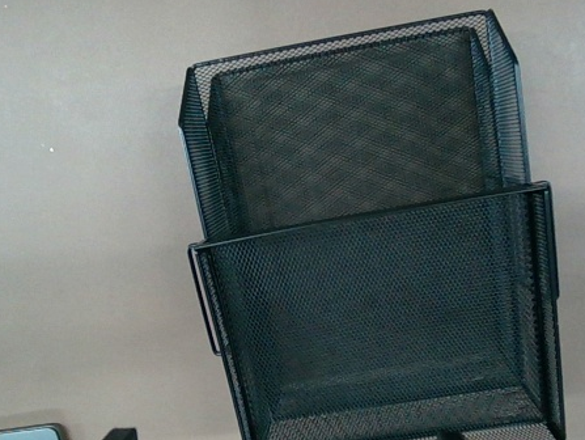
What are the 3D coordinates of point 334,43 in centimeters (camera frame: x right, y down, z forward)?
(3.6, -14.6, 43.3)

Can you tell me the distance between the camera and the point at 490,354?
0.496 metres

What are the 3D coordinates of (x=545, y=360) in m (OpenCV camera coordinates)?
(0.196, 0.109, 0.372)

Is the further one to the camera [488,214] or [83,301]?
[83,301]

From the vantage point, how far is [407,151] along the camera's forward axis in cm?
48.5

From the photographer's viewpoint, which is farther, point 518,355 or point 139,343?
point 139,343

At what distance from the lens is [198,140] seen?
0.404 metres

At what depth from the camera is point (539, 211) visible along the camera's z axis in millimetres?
347

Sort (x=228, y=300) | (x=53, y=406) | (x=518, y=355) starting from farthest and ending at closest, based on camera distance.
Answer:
(x=53, y=406) > (x=518, y=355) > (x=228, y=300)

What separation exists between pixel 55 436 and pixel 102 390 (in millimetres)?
79

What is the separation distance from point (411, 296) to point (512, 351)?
0.353 feet

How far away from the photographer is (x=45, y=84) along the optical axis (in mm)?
511

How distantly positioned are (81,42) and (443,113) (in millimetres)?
347

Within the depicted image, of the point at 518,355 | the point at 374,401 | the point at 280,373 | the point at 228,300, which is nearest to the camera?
the point at 228,300

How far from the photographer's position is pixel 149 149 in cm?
51.0

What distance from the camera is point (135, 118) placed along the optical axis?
507 mm

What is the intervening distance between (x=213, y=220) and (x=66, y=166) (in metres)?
0.205

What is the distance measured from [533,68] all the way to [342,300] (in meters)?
0.284

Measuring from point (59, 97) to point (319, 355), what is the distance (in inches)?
14.21

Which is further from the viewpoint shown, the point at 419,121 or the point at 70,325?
the point at 70,325

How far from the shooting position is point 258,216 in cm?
51.2

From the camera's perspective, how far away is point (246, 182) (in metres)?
0.506

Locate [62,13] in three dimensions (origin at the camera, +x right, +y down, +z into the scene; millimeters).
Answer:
(-214, -191, 499)
